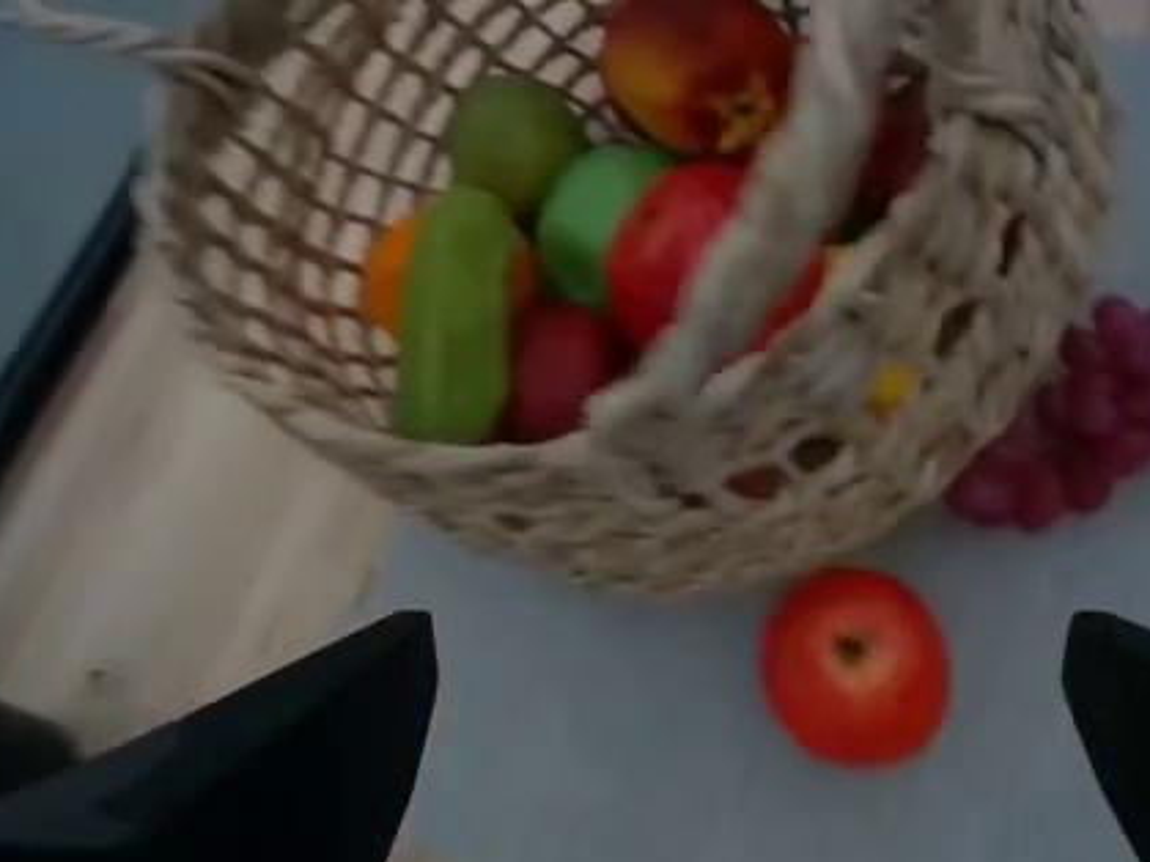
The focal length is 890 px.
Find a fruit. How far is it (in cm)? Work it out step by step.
Pixel: (857, 671)
Edge pixels: (854, 569), (854, 767)
Size in the image = 767 - 569 = 198 px
Actual size ~ 7.3 cm
Distance from the camera = focal length * actual size / size in the image = 890 * 7.3 / 198 = 32.8 cm
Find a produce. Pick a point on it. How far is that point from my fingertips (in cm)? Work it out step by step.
Where the fingertips would meet: pixel (767, 658), depth ~ 11.0 cm
Produce: pixel (517, 138), depth ~ 40.1 cm
Ahead = object depth - fingertip depth = 40.1 - 11.0 = 29.1 cm
Right of the fingertips ~ -8.6 cm
Down from the fingertips ~ -18.4 cm
Distance = sqrt(ahead**2 + right**2 + down**2) = sqrt(29.1**2 + (-8.6)**2 + (-18.4)**2) = 35.5 cm
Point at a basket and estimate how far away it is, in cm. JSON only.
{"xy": [736, 470], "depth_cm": 23.0}
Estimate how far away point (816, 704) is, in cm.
32.7
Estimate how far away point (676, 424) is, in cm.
20.7
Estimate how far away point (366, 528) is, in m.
0.436
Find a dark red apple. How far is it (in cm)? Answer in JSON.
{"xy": [564, 341], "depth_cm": 36.6}
